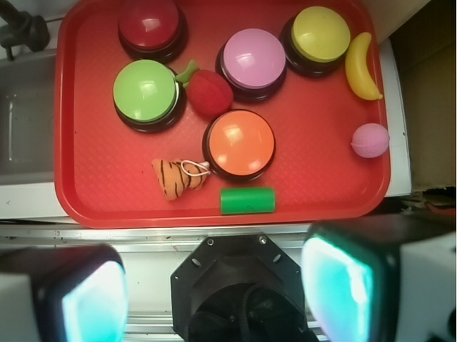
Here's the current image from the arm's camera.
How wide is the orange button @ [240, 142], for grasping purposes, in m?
0.081
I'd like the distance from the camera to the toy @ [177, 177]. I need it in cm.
25.0
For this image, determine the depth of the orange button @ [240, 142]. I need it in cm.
25.8
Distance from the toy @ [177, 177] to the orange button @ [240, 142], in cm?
7.8
